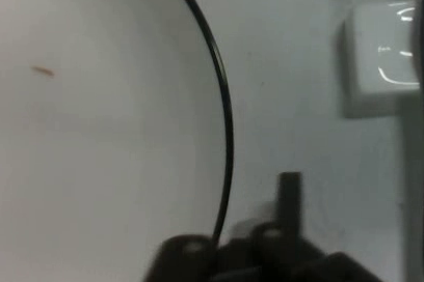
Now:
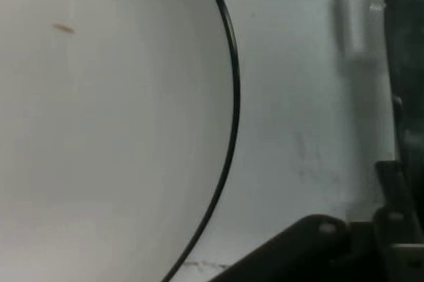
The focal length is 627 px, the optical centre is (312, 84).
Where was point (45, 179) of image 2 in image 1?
[23, 237]
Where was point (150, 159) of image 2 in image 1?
[138, 213]
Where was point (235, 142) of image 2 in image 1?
[232, 194]
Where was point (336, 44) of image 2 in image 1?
[341, 84]
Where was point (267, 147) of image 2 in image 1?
[267, 199]
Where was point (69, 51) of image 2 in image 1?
[50, 94]
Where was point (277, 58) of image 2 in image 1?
[278, 100]
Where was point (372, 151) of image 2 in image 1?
[383, 203]
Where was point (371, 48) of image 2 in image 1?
[380, 89]
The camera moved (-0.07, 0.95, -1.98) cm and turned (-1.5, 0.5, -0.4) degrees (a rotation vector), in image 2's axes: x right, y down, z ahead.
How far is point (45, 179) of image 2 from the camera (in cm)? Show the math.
Match in image 1: (23, 237)
Lens distortion: small
Without the rotation = (23, 237) rotated by (1.5, -0.5, 0.4) degrees = (17, 218)
Disparity in y = 218 - 179 = 39 px
Pixels from centre = 218 - 84 = 134 px
Depth = (focal length * move down - pixels from centre * move ahead) / disparity = (627 * 0.95 - 134 * (-1.98)) / 39 = (595.65 - (-265.32)) / 39 = 860.97 / 39 = 22.1 cm
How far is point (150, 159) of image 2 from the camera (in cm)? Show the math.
Match in image 1: (138, 213)
Lens distortion: small
Without the rotation = (138, 213) rotated by (1.5, -0.5, 0.4) degrees = (132, 195)
Disparity in y = 195 - 159 = 36 px
Pixels from centre = 195 - 84 = 111 px
Depth = (focal length * move down - pixels from centre * move ahead) / disparity = (627 * 0.95 - 111 * (-1.98)) / 36 = (595.65 - (-219.78)) / 36 = 815.43 / 36 = 22.7 cm
